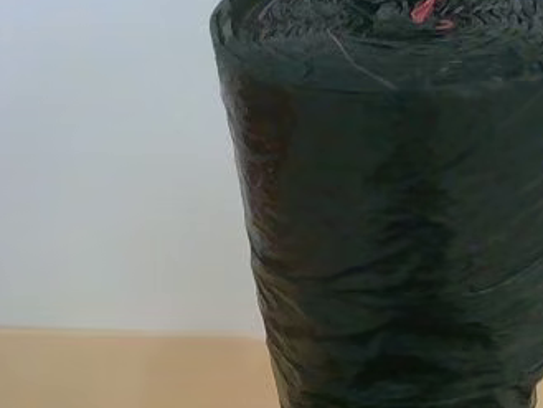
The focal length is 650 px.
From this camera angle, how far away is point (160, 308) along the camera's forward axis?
0.926 ft

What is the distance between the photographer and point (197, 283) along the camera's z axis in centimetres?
27.4

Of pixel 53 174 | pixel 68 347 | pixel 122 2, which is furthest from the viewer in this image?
pixel 68 347

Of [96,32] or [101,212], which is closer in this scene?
[96,32]

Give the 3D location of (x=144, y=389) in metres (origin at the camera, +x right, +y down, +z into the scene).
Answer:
(-0.059, 0.086, 0.305)

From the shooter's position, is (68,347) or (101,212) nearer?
(101,212)

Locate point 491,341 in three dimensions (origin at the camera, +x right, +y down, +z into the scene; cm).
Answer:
(2.9, 1.8, 8.3)

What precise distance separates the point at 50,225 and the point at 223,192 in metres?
0.072

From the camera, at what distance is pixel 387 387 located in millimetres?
86

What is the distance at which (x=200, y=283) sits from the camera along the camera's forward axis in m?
0.274

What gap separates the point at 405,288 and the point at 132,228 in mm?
199

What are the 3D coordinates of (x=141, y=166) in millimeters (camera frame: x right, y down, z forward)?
(-47, -13, 248)

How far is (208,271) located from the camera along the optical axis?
0.270 m

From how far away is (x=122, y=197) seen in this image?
0.257 m

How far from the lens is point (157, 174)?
0.817 ft

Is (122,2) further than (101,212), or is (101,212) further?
(101,212)

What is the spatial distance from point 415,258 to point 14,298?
0.253 metres

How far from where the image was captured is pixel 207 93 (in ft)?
0.749

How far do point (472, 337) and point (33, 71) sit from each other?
0.193 metres

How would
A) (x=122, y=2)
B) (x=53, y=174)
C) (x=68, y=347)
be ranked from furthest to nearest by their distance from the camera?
(x=68, y=347), (x=53, y=174), (x=122, y=2)

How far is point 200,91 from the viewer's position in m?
0.228

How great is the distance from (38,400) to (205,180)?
14.8 centimetres

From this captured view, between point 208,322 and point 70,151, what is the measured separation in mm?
90
